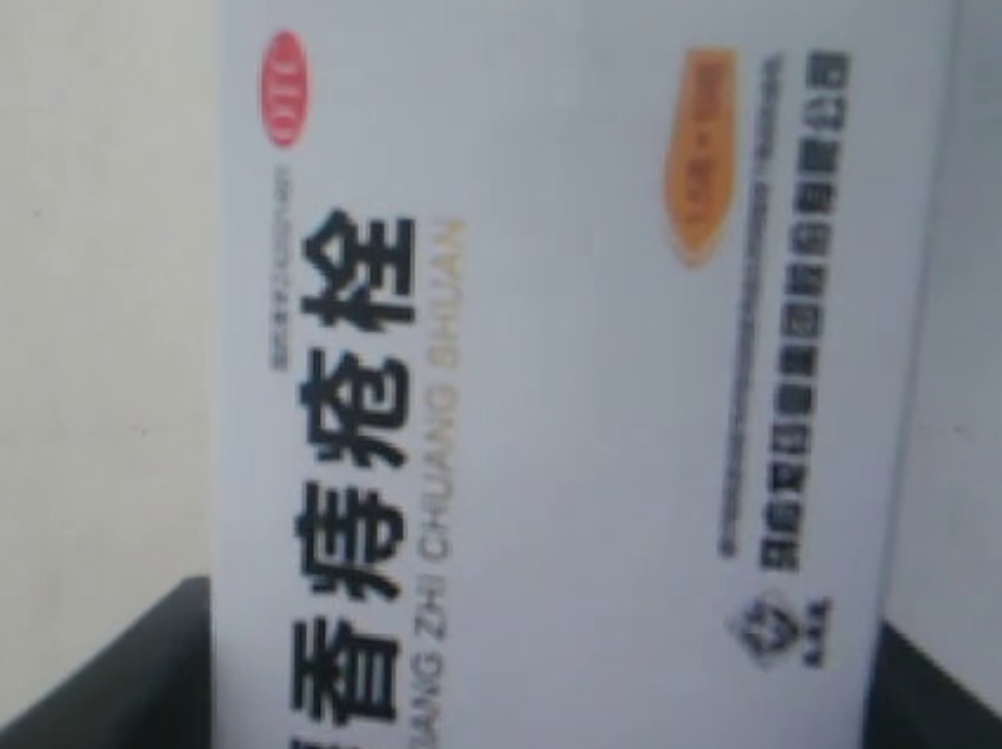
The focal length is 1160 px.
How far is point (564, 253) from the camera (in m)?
0.091
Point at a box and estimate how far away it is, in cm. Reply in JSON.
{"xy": [578, 189], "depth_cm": 9.0}
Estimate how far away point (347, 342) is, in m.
0.095
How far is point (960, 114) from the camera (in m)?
0.232
